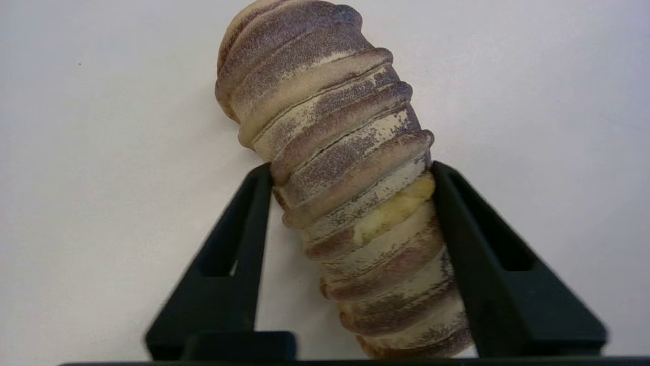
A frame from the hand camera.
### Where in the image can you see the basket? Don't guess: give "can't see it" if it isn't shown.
can't see it

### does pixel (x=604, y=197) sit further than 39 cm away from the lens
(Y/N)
N

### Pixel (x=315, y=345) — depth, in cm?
approx. 14.3 cm

